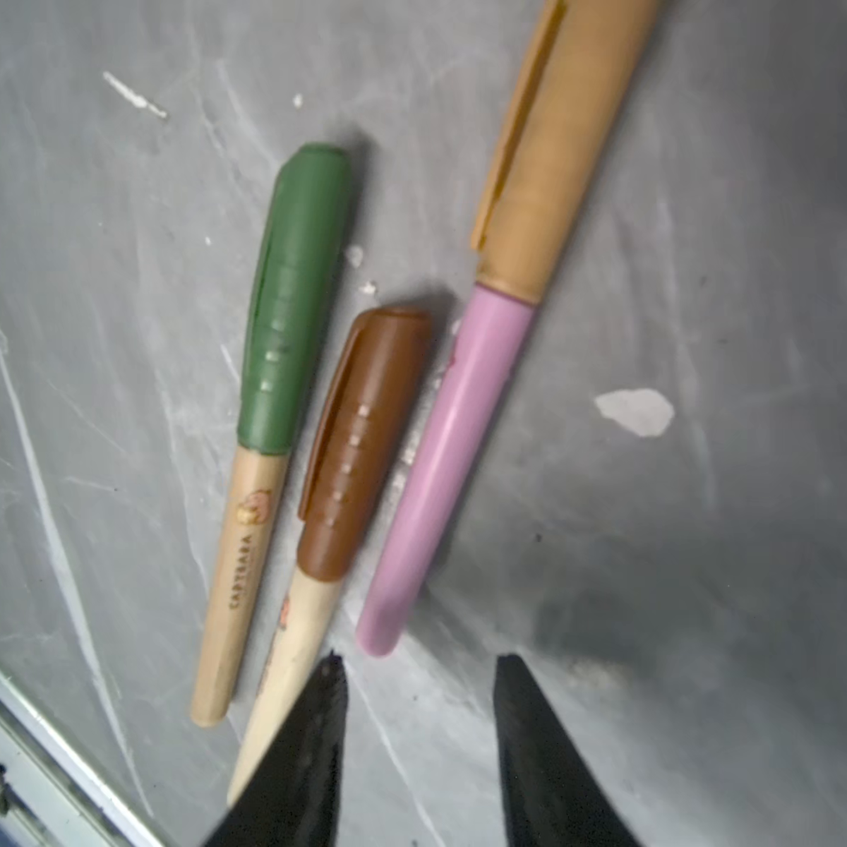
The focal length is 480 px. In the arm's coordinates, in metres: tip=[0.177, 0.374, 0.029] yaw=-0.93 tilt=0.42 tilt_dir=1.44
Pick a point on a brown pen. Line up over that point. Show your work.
Brown pen: pixel (382, 360)
Going straight down, the gripper lands at: (434, 627)
Error right in the image: about -0.006 m
Error up in the image: about 0.059 m
Image right, in the arm's axes = (cos(yaw), sin(yaw)) = (cos(-0.93), sin(-0.93)) = (0.598, -0.802)
Image up, in the arm's axes = (-sin(yaw), cos(yaw)) = (0.802, 0.598)
Move = error right * image right + error up * image up = -0.006 * (0.598, -0.802) + 0.059 * (0.802, 0.598) = (0.044, 0.040) m
New position = tip + move = (0.177, 0.374) + (0.044, 0.040) = (0.221, 0.414) m
Length of the move = sqrt(0.044^2 + 0.040^2) = 0.059 m
Lined up to begin with (within 0.02 m)? 0.059 >= 0.02, so no
